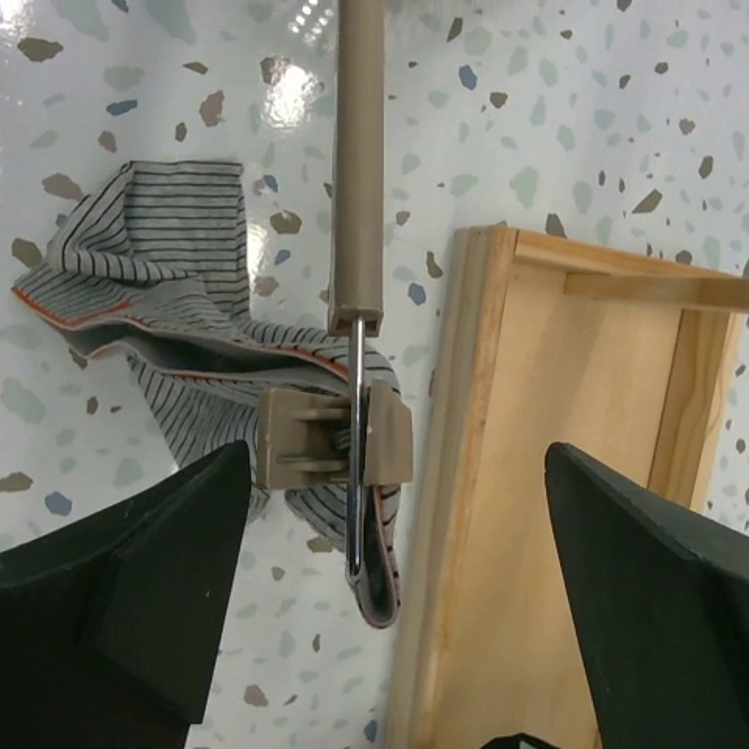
**Question:** gripper goes 8.4 centimetres forward, fingertips past the striped underwear at (142, 273)?
A) Yes
B) No
**Answer:** B

**Question:** For the striped underwear at (142, 273) to end up horizontally centred in the image, which way sideways does it need to move?
A) left
B) right
**Answer:** B

**Question:** Which horizontal direction in the frame should the gripper slide to get away from the wooden tray at (557, 351)?
A) left
B) right
**Answer:** A

